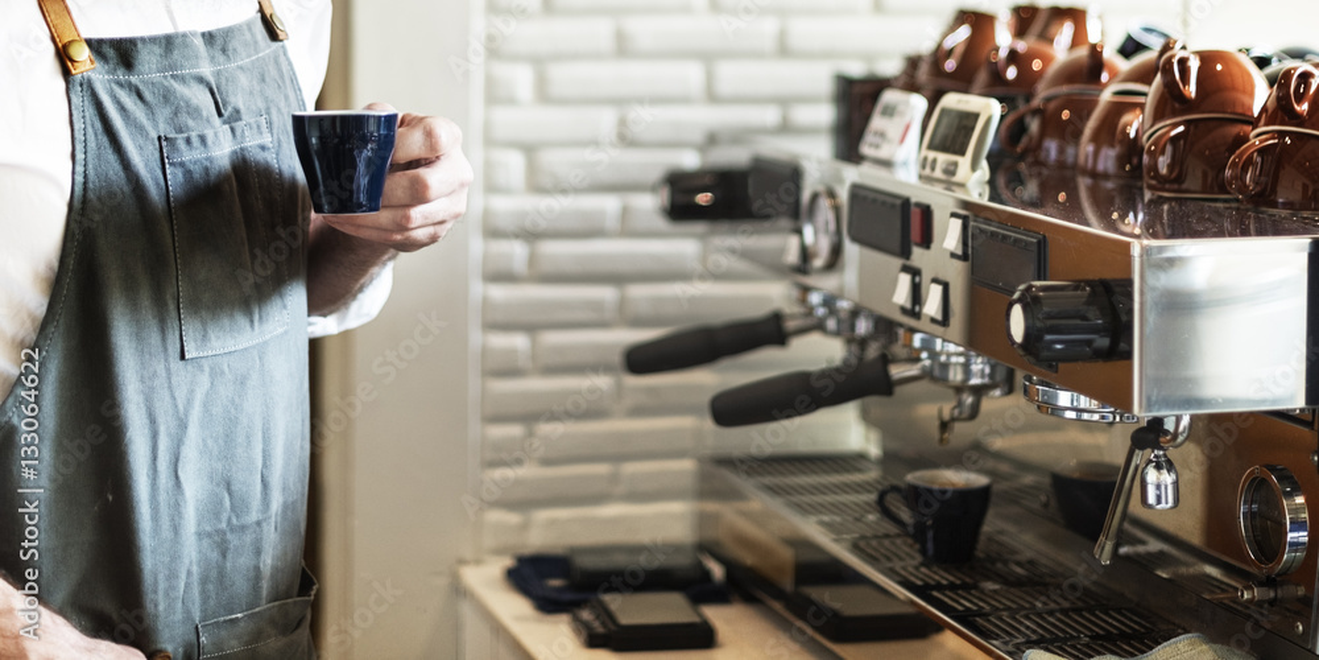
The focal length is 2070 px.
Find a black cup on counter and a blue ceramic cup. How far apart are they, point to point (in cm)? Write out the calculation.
Black cup on counter: at (942, 511), depth ≈ 168.3 cm
Blue ceramic cup: at (346, 157), depth ≈ 131.9 cm
Difference in the image plane ≈ 49.9 cm
Depth difference = 168.3 - 131.9 = 36.4 cm
Total distance = √(difference in the image plane² + depth difference²) = √(49.9² + 36.4²) = 61.8 cm
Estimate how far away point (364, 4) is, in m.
2.007
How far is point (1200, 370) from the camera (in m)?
1.260
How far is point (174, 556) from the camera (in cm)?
143.3
